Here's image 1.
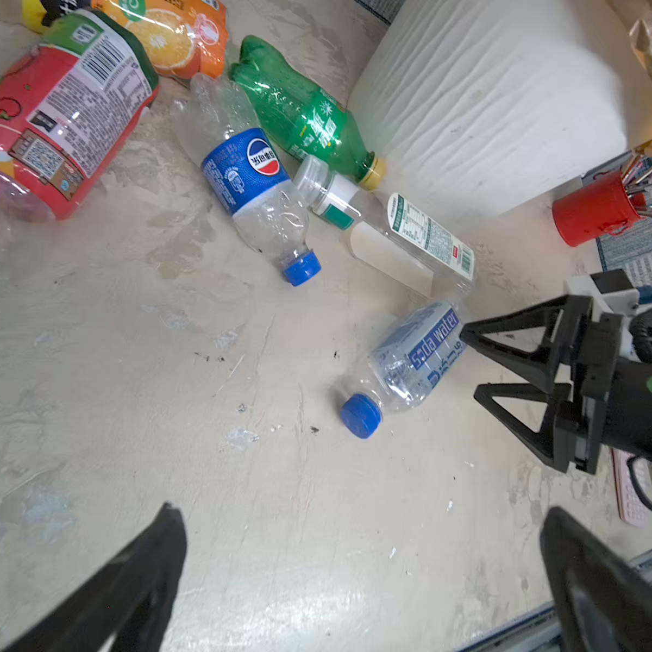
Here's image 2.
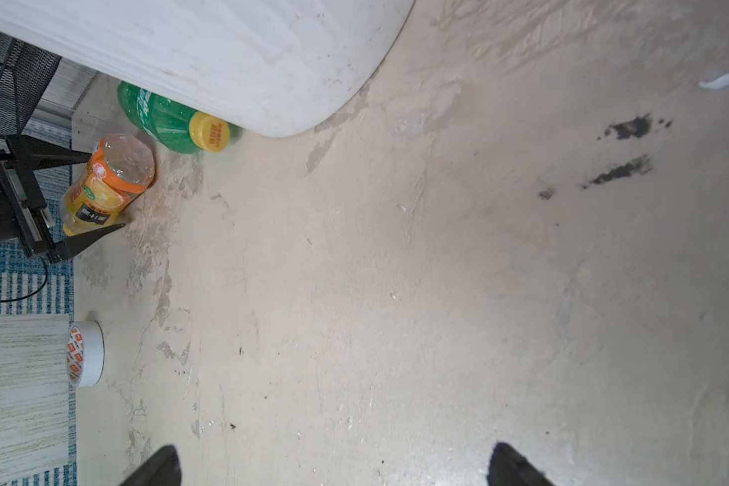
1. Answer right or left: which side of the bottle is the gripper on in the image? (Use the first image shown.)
right
